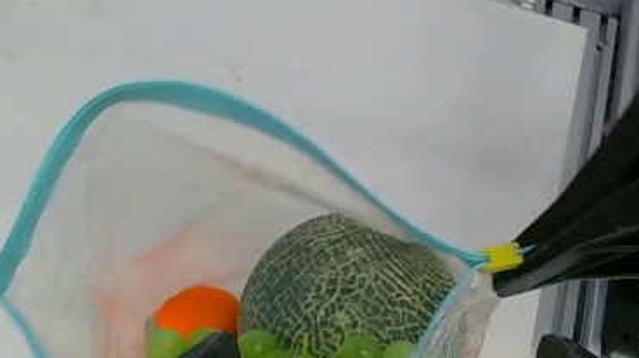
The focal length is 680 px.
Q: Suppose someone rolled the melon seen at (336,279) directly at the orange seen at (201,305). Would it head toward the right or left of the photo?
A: left
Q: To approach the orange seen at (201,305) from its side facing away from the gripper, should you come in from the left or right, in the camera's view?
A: left
